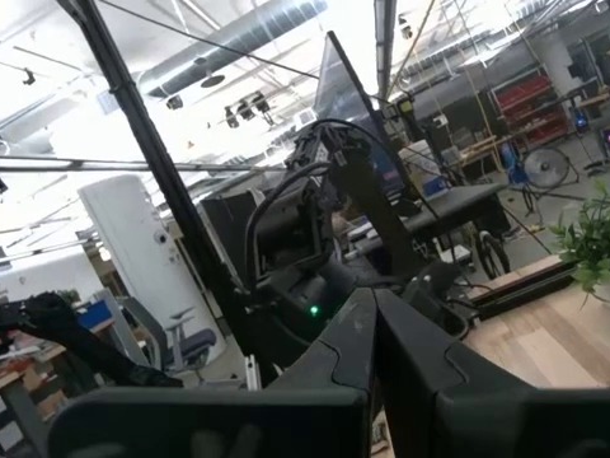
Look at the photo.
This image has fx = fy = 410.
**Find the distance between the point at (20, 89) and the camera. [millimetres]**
3308 mm.

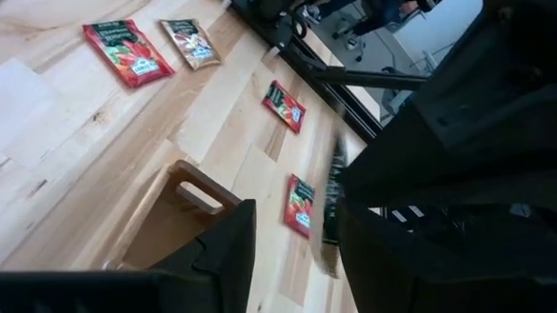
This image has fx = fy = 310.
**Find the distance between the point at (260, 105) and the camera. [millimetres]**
438 mm.

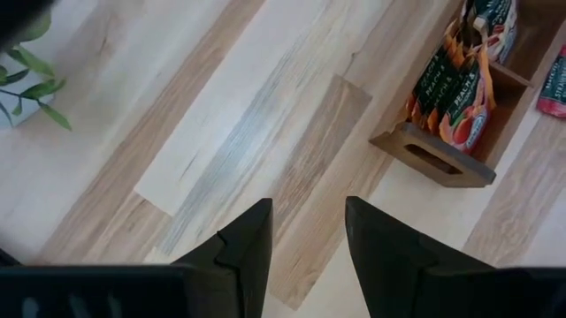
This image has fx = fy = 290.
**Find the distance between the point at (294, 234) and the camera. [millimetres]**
243 mm.

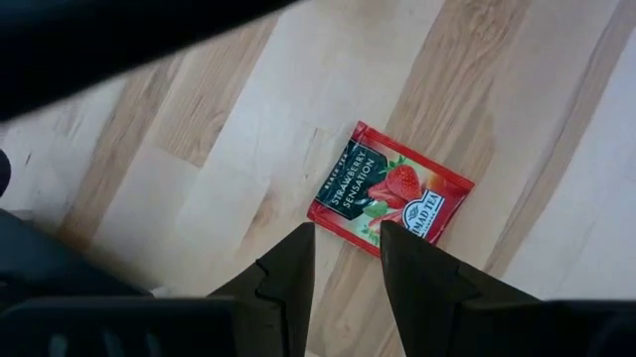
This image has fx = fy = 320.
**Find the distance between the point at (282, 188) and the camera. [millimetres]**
197 mm.

